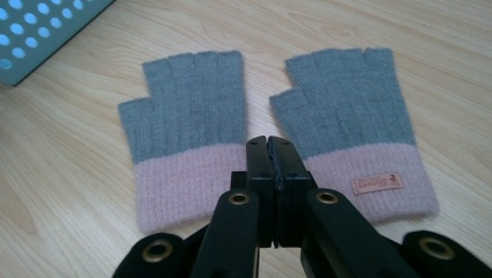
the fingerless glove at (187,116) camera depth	20.6 centimetres
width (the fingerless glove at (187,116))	9.3 centimetres
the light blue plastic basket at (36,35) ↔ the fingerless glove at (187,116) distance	17.3 centimetres
